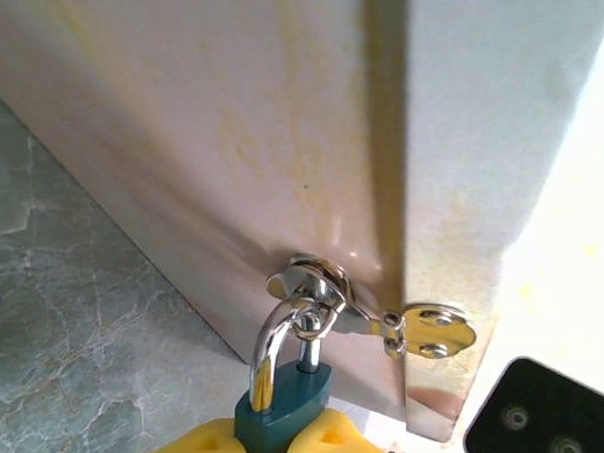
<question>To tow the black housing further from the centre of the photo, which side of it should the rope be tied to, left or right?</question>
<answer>Right</answer>
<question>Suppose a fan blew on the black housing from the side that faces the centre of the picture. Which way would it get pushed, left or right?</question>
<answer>Right</answer>
